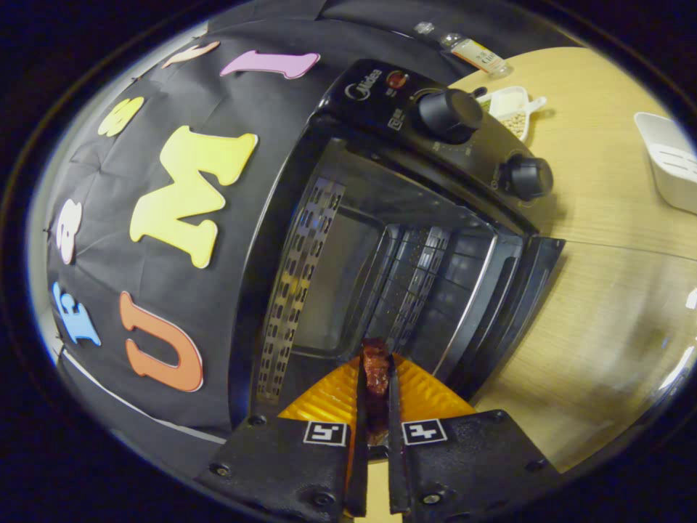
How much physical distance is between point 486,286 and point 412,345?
98 mm

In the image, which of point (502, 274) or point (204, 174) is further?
point (204, 174)

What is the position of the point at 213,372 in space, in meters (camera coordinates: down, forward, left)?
(0.308, 0.444, 0.348)

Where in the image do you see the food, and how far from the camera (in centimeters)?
(375, 372), 11.1 centimeters

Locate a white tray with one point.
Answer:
[679,167]

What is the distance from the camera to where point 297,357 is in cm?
30.9

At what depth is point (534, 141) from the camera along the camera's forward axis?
160mm

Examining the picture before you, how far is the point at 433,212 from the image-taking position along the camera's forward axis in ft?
0.537

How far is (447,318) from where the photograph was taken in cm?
16.9

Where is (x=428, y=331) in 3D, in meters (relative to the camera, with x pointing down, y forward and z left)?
(0.070, 0.186, -0.068)

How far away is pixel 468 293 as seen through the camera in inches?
6.17

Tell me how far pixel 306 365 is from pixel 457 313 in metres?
0.229

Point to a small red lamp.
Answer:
(397, 79)

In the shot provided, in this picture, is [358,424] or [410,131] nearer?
[358,424]

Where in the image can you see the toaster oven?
(371, 240)

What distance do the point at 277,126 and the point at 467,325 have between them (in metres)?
0.574

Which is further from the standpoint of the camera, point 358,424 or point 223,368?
point 223,368

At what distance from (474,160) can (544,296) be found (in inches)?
5.08

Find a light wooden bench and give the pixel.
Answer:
(618, 290)

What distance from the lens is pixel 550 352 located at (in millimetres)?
104

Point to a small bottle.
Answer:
[469, 48]

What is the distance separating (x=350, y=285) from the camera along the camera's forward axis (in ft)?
1.081

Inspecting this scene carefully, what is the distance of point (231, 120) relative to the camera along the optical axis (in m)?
0.422
